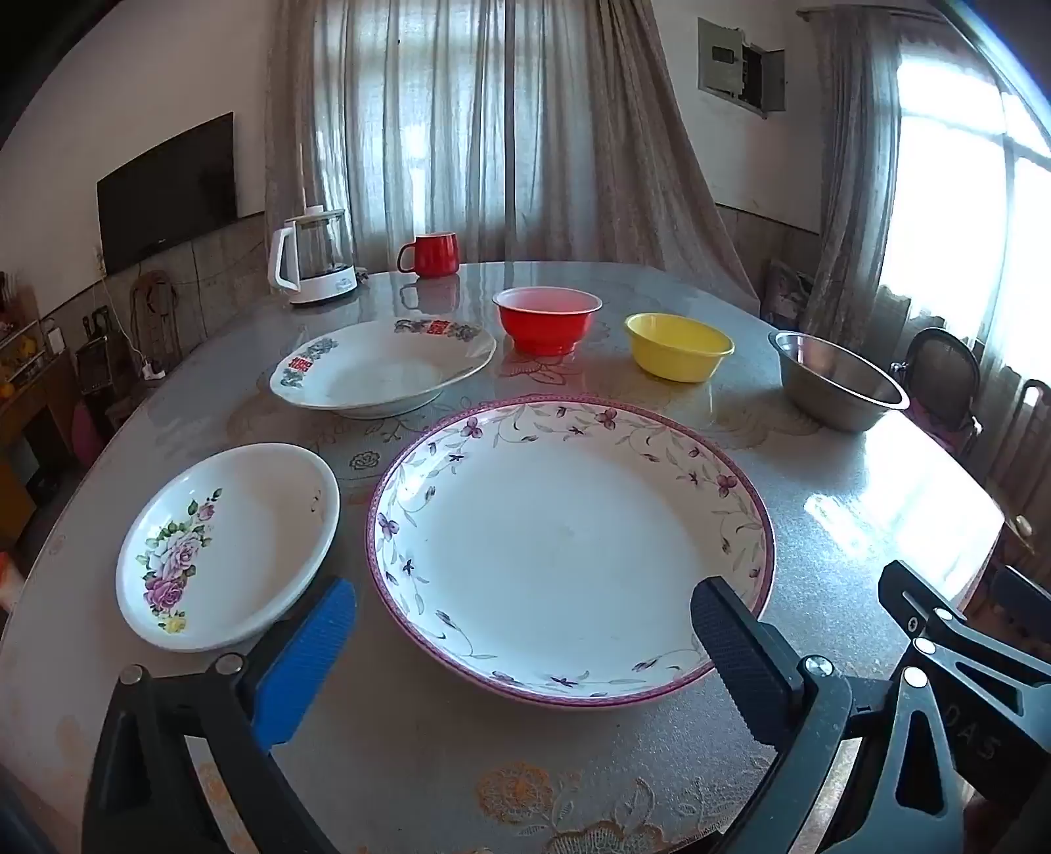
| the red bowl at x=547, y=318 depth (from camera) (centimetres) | 36 |
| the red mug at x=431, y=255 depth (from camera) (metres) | 0.69 |
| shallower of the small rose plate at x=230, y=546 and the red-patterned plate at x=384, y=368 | small rose plate |
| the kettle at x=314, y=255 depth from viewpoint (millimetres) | 565 |
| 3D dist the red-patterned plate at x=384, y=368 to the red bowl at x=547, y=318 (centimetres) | 16 |
